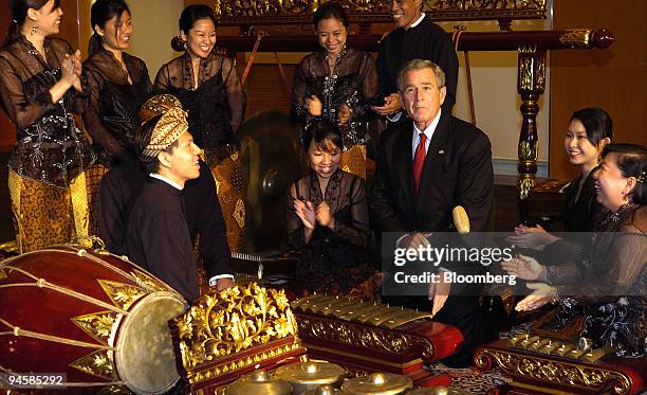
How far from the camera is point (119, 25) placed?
4.41 metres

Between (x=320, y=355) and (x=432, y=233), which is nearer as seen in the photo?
(x=320, y=355)

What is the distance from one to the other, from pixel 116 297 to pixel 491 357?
3.51 ft

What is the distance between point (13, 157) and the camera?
4.03 metres

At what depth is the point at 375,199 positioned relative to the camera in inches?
151

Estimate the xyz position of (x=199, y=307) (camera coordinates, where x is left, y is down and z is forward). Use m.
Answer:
(0.29, 0.26, 2.41)

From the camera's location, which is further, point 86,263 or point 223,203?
point 223,203

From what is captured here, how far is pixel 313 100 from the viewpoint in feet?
14.8

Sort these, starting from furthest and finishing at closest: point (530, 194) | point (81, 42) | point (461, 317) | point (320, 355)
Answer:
point (81, 42), point (530, 194), point (461, 317), point (320, 355)

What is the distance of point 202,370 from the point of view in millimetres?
2398

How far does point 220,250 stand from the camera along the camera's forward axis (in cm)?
344

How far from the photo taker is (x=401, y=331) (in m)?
2.85

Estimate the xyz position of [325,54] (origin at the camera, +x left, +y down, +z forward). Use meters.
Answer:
(-0.01, -0.64, 4.59)

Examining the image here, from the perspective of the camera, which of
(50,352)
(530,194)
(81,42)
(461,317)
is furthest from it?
(81,42)

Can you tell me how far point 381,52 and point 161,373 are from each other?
2319 millimetres

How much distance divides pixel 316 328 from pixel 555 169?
4.48 metres

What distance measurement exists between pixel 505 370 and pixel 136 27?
631cm

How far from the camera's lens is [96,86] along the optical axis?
438cm

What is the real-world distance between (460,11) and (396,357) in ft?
7.68

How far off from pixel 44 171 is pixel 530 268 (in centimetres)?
195

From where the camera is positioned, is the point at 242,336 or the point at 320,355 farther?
the point at 320,355

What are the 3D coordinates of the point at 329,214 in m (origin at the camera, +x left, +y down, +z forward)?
(-0.02, 0.06, 3.89)

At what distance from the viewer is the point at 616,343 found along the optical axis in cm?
287
